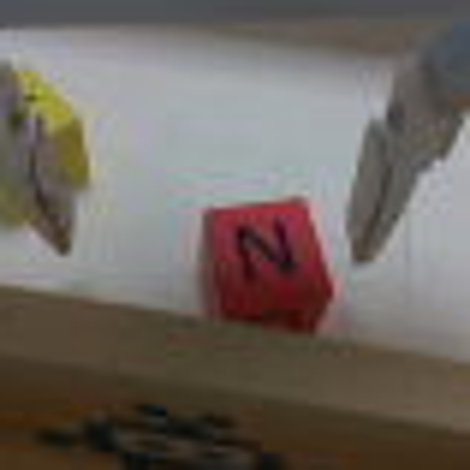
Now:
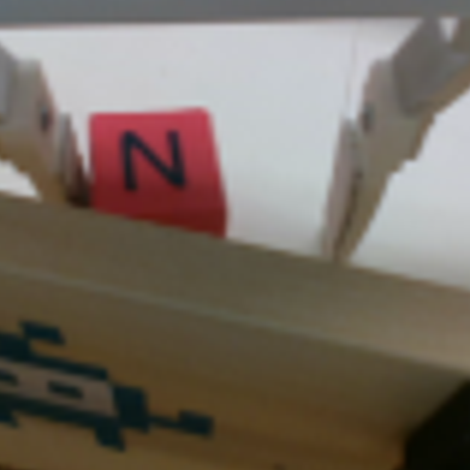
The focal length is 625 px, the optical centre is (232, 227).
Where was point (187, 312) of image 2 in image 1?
[352, 411]
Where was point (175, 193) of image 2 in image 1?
[288, 279]
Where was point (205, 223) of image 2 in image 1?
[314, 302]
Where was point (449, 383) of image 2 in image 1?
out of view
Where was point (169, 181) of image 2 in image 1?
[281, 269]
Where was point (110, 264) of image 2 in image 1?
[286, 375]
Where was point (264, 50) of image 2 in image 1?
[324, 117]
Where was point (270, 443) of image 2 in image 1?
out of view
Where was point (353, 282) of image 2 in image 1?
out of view
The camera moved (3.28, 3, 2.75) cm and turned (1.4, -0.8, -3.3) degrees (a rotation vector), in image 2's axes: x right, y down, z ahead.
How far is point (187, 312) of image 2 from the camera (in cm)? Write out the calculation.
Match in image 1: (352, 411)
Lens distortion: small
Corrected for the turn = (352, 411) rotated by (-1.4, 0.8, 3.3) degrees = (351, 435)
Parallax in x = 351 - 187 = 164 px
Pixels from centre = 351 - 232 = 119 px
Depth = (focal length * move right - pixels from centre * move ahead) / parallax = (625 * 3.28 - 119 * 2.75) / 164 = (2050 - 327.25) / 164 = 1722.75 / 164 = 10.5 cm
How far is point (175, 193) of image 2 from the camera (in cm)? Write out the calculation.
Match in image 1: (288, 279)
Lens distortion: small
Corrected for the turn = (288, 279) rotated by (-1.4, 0.8, 3.3) degrees = (293, 298)
Parallax in x = 293 - 175 = 118 px
Pixels from centre = 293 - 232 = 61 px
Depth = (focal length * move right - pixels from centre * move ahead) / parallax = (625 * 3.28 - 61 * 2.75) / 118 = (2050 - 167.75) / 118 = 1882.25 / 118 = 16.0 cm
